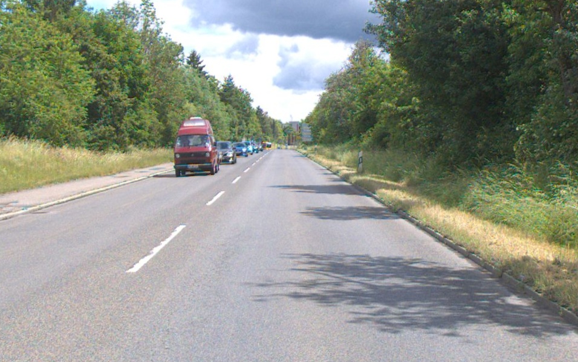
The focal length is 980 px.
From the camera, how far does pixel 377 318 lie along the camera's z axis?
342 inches

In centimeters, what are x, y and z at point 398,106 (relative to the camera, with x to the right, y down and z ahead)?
(505, -330, 4504)

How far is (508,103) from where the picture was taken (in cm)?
2889

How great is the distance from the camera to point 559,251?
12.7m

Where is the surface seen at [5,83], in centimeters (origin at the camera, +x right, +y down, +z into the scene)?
(-1492, -487, 5149)

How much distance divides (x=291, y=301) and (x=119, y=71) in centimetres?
5769

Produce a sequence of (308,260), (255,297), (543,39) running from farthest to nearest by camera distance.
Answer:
(543,39)
(308,260)
(255,297)

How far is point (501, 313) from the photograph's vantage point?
8.88 metres

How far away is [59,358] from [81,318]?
4.85 feet

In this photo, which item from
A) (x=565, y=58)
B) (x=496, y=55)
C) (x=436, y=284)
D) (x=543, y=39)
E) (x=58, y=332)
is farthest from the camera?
(x=496, y=55)

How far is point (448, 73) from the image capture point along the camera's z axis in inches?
1184

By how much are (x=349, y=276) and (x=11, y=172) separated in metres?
30.3

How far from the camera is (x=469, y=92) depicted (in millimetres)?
28979

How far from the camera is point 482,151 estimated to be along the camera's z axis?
32.3 m

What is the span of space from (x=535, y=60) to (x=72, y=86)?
36.6 m

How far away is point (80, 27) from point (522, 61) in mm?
43145

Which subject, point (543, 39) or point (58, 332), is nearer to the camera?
point (58, 332)

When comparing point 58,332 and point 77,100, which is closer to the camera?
point 58,332

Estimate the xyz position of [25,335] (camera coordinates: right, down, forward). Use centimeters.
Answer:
(-205, 114, 768)

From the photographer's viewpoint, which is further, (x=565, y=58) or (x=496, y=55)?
(x=496, y=55)

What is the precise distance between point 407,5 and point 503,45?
567cm

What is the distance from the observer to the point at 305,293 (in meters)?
9.84

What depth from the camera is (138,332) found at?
7810mm
